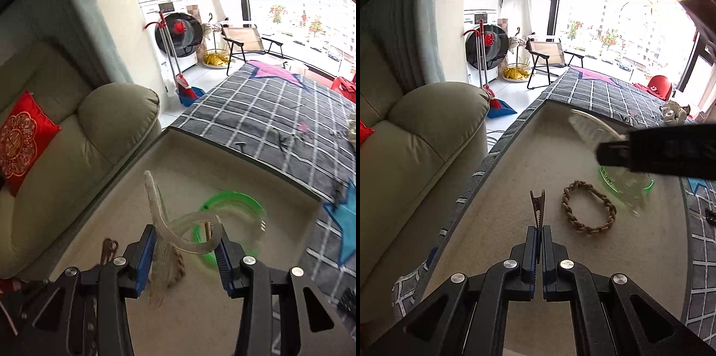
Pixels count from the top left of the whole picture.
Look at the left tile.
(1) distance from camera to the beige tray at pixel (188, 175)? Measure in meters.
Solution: 0.21 m, roughly.
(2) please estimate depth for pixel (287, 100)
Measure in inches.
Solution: Around 10 in.
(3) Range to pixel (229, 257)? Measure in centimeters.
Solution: It's roughly 8 cm from the lens.
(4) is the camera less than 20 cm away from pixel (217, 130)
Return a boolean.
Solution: False
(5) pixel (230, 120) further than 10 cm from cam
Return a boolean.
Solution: True
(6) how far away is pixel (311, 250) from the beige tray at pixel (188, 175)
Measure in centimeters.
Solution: Approximately 18 cm.
